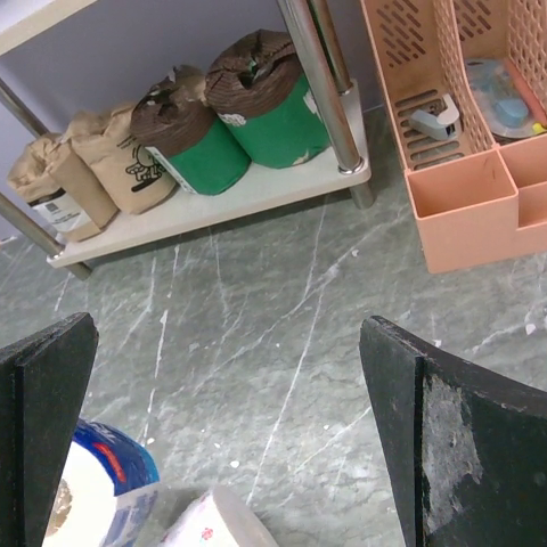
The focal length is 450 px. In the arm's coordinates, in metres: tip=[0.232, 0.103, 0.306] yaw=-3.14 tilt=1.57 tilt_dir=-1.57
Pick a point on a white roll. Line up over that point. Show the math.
White roll: at (217, 521)
Where the gripper would land: (409, 504)
Gap right in the image ≈ -0.118 m
Gap up in the image ≈ -0.019 m
Image right, in the arm's axes = (cos(yaw), sin(yaw)) = (cos(-3.14), sin(-3.14)) = (-1.000, -0.002)
Image up, in the arm's axes = (-sin(yaw), cos(yaw)) = (0.002, -1.000)
Move = gap right · image right + gap up · image up = -0.118 · (-1.000, -0.002) + (-0.019) · (0.002, -1.000) = (0.118, 0.019) m
Goal = tip + move = (0.232, 0.103) + (0.118, 0.019) = (0.350, 0.122) m
Length of the move = √(0.118² + 0.019²) = 0.120 m
Lined up to begin with (within 0.02 m)? 0.120 ≥ 0.02, so no
